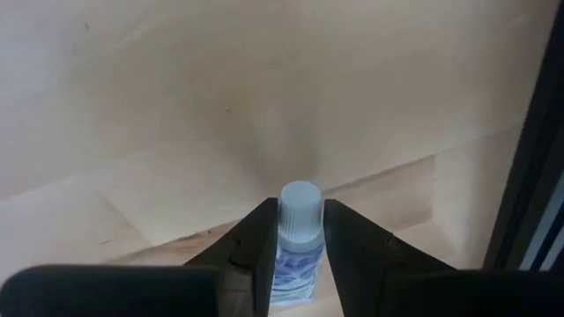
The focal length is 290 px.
Operator: Fingertips to the black rail at pixel (529,176): how far?
A: 23 cm
B: 11 cm
Robot: B
Operator: Depth estimate for the cap at pixel (300,212), please.
A: 7 cm
B: 11 cm
C: 4 cm
D: 17 cm
Robot: B
